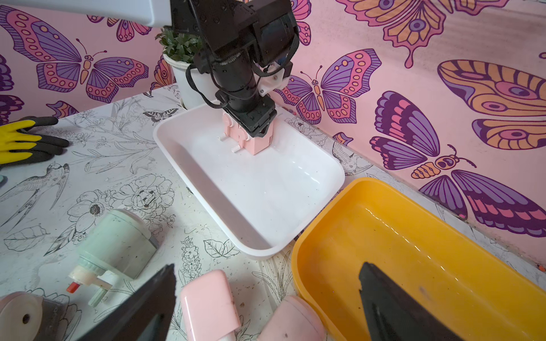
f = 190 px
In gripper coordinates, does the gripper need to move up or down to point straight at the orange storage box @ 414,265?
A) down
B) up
A)

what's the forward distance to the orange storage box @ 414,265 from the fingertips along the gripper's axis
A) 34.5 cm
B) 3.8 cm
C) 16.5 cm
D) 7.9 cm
C)

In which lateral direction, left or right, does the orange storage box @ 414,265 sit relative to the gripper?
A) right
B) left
A)

